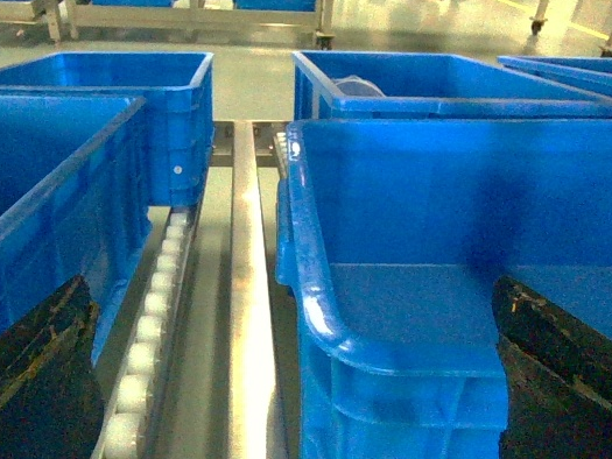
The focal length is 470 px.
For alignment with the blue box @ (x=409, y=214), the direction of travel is right.
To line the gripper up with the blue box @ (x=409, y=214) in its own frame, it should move 0.156 m right and 0.200 m down.
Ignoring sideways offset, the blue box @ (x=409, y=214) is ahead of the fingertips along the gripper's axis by 0.328 m.
